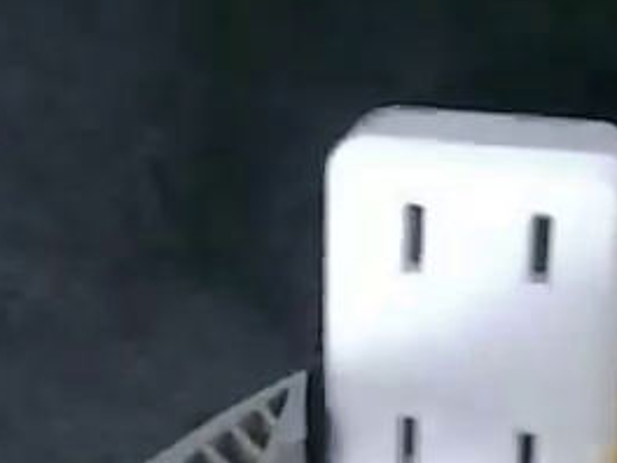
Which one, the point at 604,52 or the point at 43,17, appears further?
the point at 43,17

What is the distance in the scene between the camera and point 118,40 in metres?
0.13

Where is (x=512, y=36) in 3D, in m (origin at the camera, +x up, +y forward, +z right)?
(0.021, 0.114, 0.022)

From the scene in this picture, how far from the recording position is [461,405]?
11.3 cm

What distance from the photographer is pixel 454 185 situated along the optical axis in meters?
0.11

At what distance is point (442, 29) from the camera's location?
0.12 m

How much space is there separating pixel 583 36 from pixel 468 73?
0.043 feet

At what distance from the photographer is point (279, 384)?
5.00 inches

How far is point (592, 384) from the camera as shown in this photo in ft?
0.36

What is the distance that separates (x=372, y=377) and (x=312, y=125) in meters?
0.03

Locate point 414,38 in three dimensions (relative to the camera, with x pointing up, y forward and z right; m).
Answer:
(0.021, 0.117, 0.012)

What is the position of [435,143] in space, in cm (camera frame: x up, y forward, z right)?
(0.9, 11.0, 1.3)

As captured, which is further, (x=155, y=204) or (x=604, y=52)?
(x=155, y=204)

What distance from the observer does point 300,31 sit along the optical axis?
0.399ft

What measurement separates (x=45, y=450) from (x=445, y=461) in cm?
5.8

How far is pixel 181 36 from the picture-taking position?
126mm

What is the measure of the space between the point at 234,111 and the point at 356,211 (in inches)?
0.88

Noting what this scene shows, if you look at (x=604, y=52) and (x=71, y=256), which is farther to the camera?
(x=71, y=256)

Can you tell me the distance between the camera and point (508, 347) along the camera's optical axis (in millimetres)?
110

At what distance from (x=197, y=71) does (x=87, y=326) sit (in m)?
0.04
